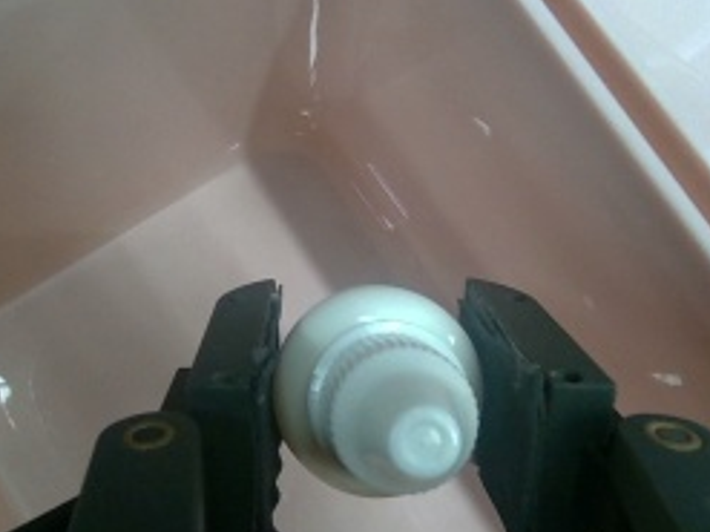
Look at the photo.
(1) Which one is more in the foreground, the small white bottle @ (x=375, y=406) or the point at (x=280, y=208)?
Solution: the small white bottle @ (x=375, y=406)
(2) Which of the point at (x=513, y=406) and the point at (x=30, y=490) is at the front, depth-wise?
Solution: the point at (x=513, y=406)
(3) dist the small white bottle @ (x=375, y=406) to the point at (x=513, y=406)? A rough figure will do.
Solution: 2 cm
(4) the depth at the point at (x=389, y=346)? A rough figure will do.
Solution: 8 cm
(5) is the point at (x=369, y=30) more distant from the lens than the point at (x=314, y=429)
Reply YES or NO.
Solution: YES
(6) Report the depth value at the point at (x=145, y=222). A rough figure will do.
Solution: 21 cm
(7) how far between the point at (x=280, y=208) and the point at (x=314, y=429)
A rough figure will do.
Solution: 14 cm
